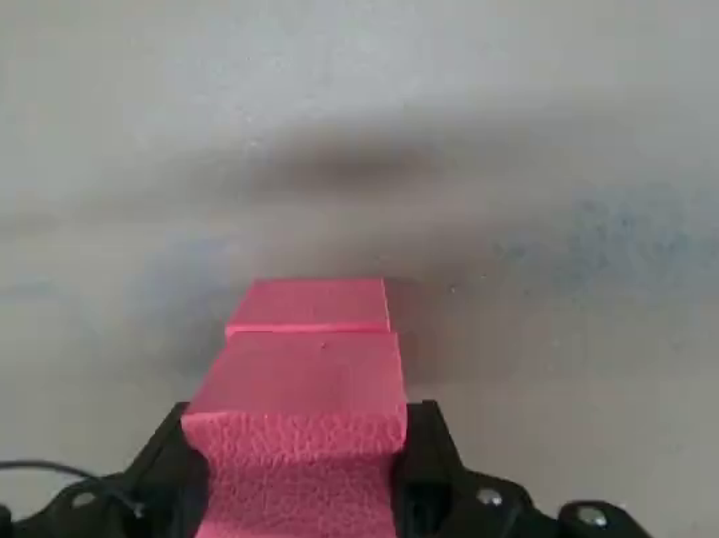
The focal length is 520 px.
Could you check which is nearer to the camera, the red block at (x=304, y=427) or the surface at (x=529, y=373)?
The red block at (x=304, y=427).
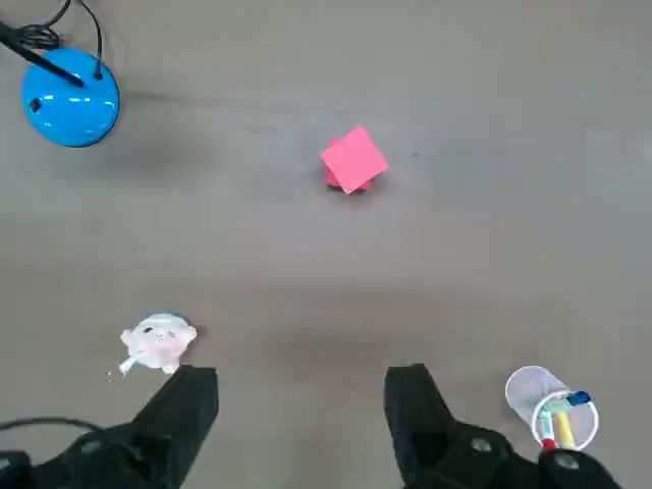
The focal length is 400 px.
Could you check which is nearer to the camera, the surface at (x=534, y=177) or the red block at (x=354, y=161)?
The red block at (x=354, y=161).
